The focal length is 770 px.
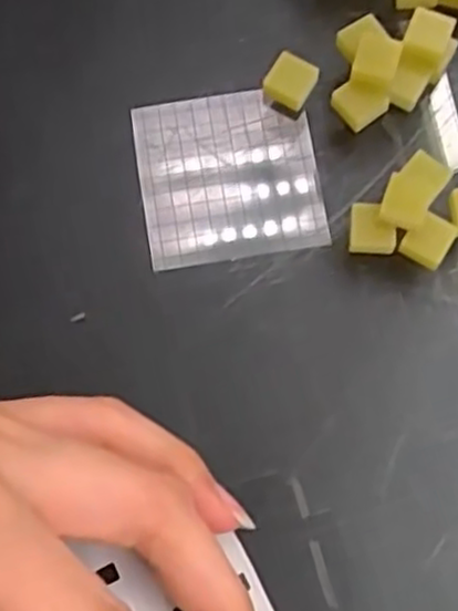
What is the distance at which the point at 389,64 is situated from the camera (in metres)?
0.186

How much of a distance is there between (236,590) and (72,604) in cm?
3.5

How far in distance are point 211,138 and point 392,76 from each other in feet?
8.344

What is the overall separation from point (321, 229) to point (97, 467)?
8.109ft

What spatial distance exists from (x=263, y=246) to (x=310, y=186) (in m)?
0.253

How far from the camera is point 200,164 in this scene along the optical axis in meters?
2.696

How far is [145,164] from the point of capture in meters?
2.738

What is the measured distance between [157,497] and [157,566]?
0.54 inches

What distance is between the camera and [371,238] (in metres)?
0.179

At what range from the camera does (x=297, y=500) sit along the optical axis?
35.2cm

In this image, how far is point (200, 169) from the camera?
269.9 cm

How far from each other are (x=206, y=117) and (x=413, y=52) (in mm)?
2492

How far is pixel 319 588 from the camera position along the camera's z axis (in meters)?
0.351

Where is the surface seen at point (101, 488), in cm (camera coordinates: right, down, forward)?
(-2.4, 3.4, 14.4)

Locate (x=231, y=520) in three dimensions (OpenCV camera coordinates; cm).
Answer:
(0.1, 4.5, 15.8)

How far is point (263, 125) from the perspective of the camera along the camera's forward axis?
260.9 centimetres

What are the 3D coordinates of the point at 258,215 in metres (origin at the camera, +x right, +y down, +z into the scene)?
(0.101, -0.305, 2.634)

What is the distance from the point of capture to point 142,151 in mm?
2687
